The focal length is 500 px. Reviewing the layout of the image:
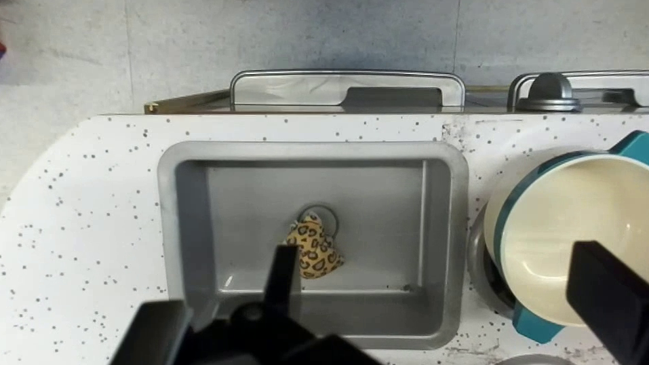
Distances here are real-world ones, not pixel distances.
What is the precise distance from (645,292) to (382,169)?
15.17 inches

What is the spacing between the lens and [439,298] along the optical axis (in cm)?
46.2

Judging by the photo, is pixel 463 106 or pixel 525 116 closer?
pixel 525 116

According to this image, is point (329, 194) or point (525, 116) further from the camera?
point (329, 194)

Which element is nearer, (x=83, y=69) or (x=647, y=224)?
(x=647, y=224)

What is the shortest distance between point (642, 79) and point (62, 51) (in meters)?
0.975

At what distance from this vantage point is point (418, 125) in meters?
0.411

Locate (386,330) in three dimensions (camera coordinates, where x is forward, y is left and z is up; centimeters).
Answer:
(47.0, -6.0, -14.3)

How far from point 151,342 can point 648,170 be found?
350 mm

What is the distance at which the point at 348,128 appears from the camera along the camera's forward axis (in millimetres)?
416

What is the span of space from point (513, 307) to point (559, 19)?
2.409 ft

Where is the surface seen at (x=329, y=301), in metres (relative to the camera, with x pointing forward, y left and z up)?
(0.521, -0.005, -0.126)

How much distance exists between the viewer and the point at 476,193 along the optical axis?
0.421 meters

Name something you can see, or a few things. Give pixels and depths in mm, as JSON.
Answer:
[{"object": "leopard-print toy", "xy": [315, 247], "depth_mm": 477}, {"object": "grey sink", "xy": [312, 151], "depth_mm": 422}]

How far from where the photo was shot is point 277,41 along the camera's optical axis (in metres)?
0.977

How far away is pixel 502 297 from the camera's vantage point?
42.9 cm

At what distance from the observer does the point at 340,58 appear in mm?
983

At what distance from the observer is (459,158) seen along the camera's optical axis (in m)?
0.411
